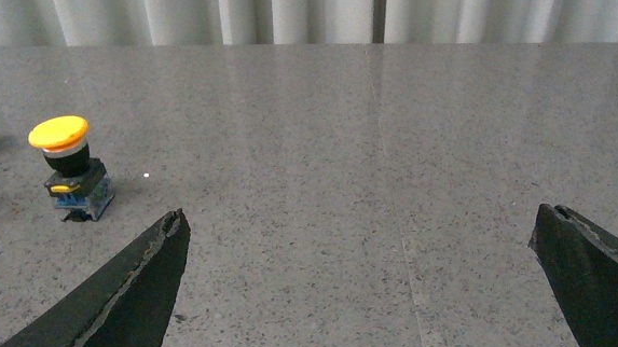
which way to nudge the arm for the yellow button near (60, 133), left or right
left
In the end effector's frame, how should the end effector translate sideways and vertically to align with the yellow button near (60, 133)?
18.8 centimetres to the left, 8.7 centimetres down
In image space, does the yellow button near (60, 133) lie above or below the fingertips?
above
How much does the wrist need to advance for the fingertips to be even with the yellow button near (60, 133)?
18.2 centimetres
